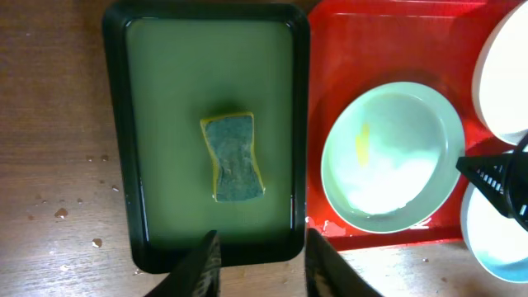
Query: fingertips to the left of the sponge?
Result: no
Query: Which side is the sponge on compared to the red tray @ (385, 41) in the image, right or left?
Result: left
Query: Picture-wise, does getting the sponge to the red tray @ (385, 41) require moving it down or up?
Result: up
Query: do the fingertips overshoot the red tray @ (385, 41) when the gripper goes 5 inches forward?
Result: no
